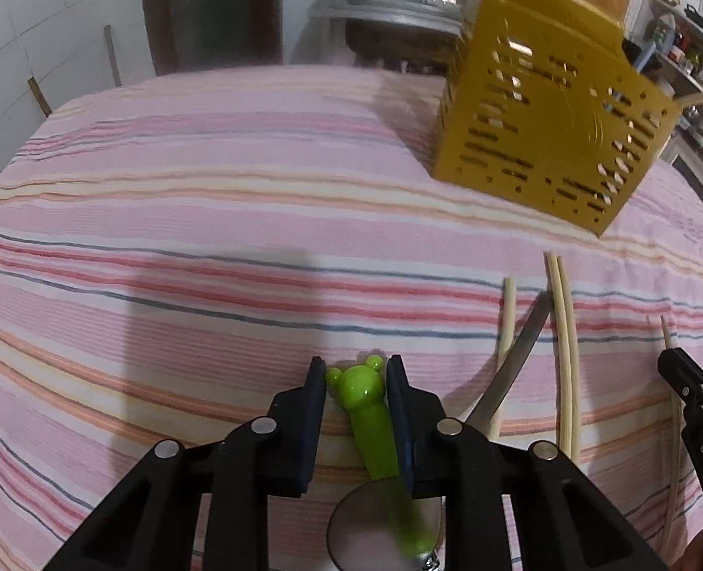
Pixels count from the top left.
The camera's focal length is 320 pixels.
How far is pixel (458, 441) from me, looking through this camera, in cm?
Close to 6.5 centimeters.
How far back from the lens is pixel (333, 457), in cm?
Around 11.1 centimeters.
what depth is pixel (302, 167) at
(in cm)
I'd estimate 19.4 centimeters.
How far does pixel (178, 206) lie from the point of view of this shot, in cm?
Roughly 17.0 centimeters from the viewpoint.
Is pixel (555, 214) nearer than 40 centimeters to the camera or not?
yes
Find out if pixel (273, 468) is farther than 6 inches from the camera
no
